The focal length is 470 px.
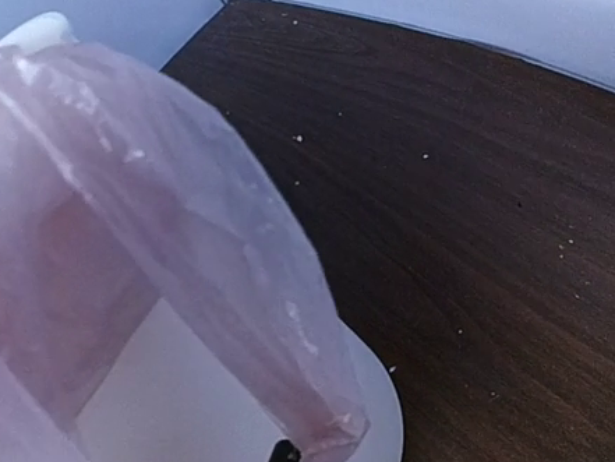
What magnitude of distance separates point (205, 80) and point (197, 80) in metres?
0.022

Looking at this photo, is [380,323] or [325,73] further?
[325,73]

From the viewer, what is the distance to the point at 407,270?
348mm

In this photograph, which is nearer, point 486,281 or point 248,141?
point 486,281

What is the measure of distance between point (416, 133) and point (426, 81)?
6.4cm

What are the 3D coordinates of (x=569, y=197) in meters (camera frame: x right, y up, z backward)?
(0.194, 0.023, -0.313)

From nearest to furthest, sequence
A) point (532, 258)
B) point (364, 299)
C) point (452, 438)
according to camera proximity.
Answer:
1. point (452, 438)
2. point (532, 258)
3. point (364, 299)

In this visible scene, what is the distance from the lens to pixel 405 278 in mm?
346

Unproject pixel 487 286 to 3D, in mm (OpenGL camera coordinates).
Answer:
(125, -40, -313)

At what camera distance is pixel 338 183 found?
1.376ft

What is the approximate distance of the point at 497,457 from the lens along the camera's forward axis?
0.256 meters

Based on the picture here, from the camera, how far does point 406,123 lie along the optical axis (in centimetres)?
41.6

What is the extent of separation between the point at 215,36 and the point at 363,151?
1.242ft

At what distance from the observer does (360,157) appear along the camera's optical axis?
1.382ft

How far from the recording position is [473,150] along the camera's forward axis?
14.59 inches

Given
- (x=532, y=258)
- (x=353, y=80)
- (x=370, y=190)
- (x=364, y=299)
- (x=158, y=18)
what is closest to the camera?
(x=532, y=258)

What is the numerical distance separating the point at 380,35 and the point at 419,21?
47 millimetres

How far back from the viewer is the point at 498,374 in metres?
0.282

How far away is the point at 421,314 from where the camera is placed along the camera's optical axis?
327 mm

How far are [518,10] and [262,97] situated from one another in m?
0.298

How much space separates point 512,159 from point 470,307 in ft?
0.410

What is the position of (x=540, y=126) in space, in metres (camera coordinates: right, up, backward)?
(0.192, 0.084, -0.350)
